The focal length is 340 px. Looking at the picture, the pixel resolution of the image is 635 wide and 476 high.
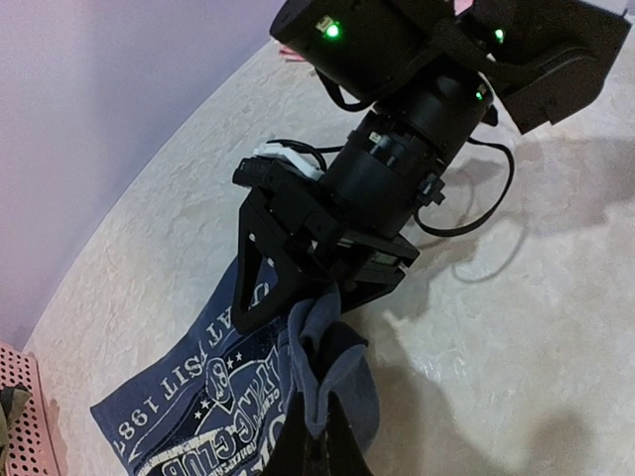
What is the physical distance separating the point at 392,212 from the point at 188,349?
0.205 metres

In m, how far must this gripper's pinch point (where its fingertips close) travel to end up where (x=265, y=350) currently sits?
0.142

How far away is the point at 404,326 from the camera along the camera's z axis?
0.220 m

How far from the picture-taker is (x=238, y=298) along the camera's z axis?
0.199 meters

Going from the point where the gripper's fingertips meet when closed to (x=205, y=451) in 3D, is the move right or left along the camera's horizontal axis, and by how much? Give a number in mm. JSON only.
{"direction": "left", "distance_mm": 80}

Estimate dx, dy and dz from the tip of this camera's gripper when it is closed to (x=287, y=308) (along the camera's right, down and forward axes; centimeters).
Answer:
(-1.5, -1.4, 7.7)

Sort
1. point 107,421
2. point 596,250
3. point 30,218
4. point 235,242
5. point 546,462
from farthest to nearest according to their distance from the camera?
point 30,218 > point 235,242 > point 107,421 > point 596,250 > point 546,462

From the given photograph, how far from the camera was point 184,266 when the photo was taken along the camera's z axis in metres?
0.348

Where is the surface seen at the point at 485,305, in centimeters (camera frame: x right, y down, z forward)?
(11.3, 4.9, 20.2)

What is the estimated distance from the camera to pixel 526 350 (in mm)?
175

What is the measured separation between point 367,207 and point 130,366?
1.013 feet

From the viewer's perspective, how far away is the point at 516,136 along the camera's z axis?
252mm

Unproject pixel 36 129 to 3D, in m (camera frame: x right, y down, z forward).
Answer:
(-0.438, -0.162, 0.388)

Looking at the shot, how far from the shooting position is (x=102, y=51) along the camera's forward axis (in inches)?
16.20

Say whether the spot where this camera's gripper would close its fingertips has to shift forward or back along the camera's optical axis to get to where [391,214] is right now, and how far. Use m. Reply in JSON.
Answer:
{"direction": "forward", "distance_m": 0.084}

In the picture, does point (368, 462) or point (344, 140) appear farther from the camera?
point (344, 140)

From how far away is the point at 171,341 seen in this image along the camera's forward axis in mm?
302

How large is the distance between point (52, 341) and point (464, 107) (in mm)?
613

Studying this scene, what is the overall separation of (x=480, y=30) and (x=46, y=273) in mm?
694

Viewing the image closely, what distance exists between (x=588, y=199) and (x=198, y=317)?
0.333 metres

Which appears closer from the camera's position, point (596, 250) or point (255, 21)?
point (596, 250)

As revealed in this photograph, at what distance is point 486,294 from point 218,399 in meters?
0.206

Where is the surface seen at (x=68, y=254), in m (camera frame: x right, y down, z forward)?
(-0.447, 0.039, 0.501)

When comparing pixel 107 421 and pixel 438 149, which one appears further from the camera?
pixel 107 421

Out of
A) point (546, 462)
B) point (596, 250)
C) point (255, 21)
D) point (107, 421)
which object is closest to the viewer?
point (546, 462)

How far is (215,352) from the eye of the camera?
24.8 cm

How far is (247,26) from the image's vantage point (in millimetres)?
561
